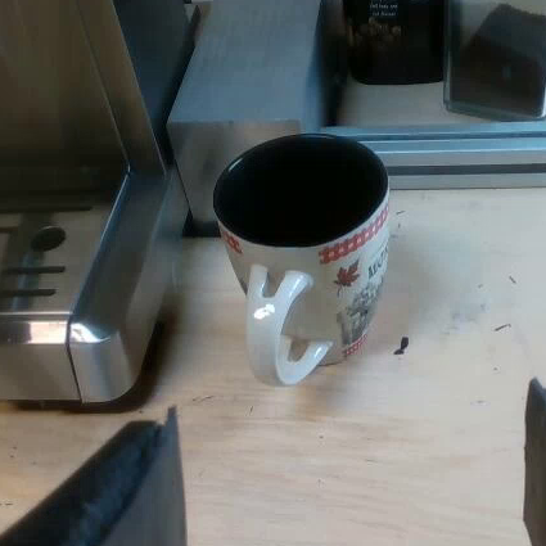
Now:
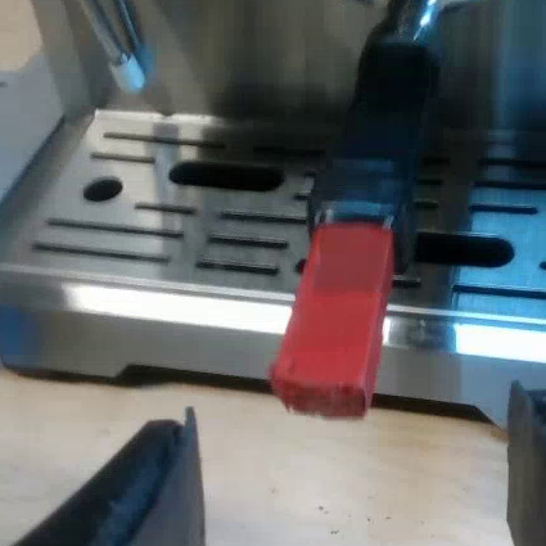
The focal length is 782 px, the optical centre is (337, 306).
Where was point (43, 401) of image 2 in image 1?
out of view
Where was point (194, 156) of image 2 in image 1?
out of view
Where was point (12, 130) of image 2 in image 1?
out of view
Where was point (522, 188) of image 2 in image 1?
[11, 212]
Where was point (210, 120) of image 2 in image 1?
out of view
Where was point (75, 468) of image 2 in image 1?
out of view
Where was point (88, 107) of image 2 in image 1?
out of view
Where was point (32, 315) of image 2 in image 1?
out of view
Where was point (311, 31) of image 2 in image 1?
out of view
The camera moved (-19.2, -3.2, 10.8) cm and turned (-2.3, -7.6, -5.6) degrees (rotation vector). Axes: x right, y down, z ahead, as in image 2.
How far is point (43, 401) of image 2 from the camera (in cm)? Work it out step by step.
Match in image 1: out of view, so can't triangulate
Estimated depth: about 37.6 cm
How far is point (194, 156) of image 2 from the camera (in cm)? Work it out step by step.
Match in image 1: out of view, so can't triangulate
Estimated depth: about 37.5 cm
